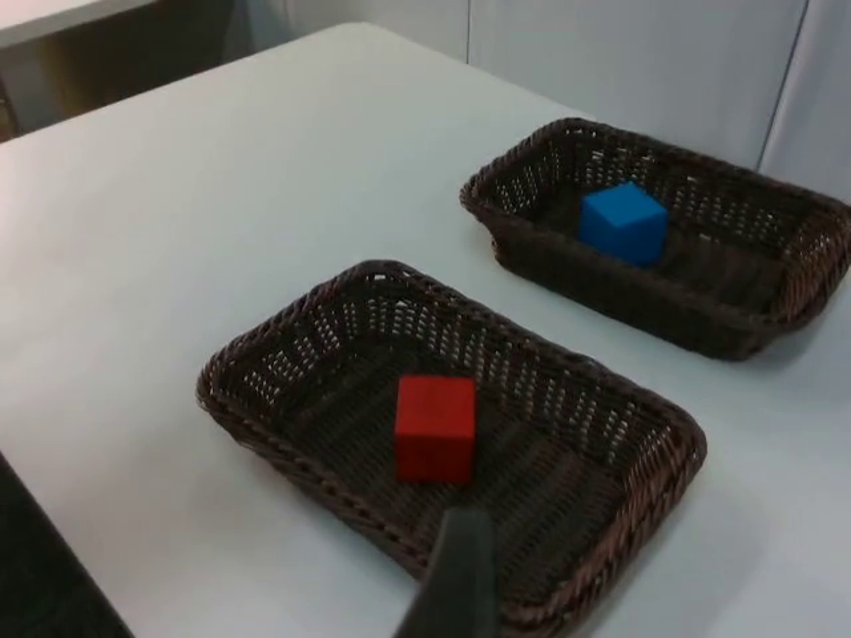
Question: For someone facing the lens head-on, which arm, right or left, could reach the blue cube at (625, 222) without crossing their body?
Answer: left

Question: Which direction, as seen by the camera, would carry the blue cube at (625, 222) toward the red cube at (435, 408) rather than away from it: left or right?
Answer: left

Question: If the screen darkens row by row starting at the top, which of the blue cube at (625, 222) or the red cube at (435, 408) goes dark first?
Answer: the blue cube

